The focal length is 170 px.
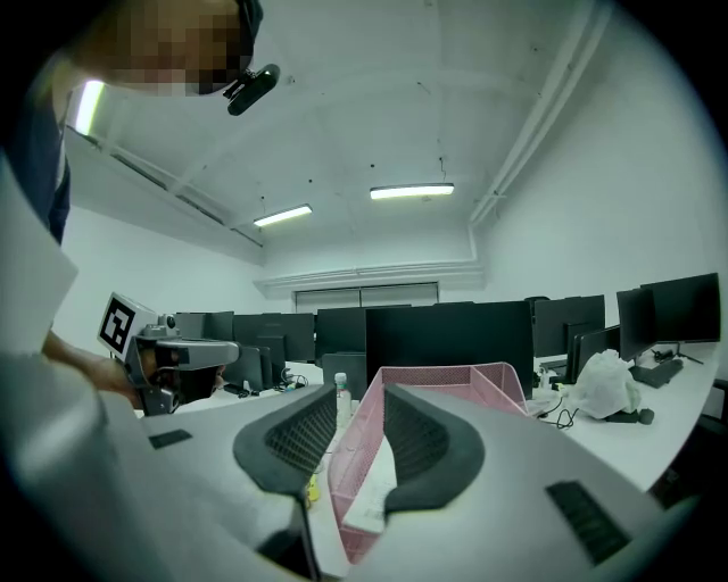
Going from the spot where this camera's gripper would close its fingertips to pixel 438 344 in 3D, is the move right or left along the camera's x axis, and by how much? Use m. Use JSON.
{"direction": "right", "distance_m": 0.218}

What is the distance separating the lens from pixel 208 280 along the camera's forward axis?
2700 millimetres

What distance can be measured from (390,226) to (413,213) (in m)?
0.584

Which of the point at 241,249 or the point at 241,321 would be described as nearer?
the point at 241,321

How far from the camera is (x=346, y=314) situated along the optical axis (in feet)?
3.254

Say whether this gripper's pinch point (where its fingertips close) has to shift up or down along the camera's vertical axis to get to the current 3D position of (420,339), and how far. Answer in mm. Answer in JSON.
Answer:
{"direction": "down", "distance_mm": 74}

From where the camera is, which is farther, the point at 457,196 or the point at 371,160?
the point at 457,196

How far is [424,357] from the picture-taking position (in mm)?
460

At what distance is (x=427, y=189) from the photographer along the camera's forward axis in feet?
6.864

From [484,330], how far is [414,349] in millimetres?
215

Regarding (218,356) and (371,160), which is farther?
(371,160)

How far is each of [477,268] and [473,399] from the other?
3697mm

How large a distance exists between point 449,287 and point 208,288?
4940 mm

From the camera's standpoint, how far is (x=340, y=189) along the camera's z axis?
9.110 ft

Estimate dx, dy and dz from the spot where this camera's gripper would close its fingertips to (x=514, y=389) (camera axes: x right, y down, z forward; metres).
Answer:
(0.330, 0.150, 0.165)

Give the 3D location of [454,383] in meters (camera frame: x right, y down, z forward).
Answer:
(0.214, 0.212, 0.357)

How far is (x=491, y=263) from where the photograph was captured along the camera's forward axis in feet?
9.678

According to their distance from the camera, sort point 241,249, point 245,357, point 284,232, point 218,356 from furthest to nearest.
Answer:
point 284,232, point 241,249, point 245,357, point 218,356

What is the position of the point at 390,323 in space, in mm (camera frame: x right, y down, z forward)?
(76, 84, 496)

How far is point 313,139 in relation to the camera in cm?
177.0

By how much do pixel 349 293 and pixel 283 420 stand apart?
394.3 centimetres

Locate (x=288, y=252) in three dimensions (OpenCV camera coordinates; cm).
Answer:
(-189.6, -104.8, 398.9)

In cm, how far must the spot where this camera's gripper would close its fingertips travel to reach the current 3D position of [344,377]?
53.6

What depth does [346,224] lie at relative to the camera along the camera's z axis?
12.129 feet

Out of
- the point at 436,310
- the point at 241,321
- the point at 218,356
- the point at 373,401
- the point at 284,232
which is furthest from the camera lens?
the point at 284,232

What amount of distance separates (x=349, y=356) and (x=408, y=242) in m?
3.198

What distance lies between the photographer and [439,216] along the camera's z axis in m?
3.298
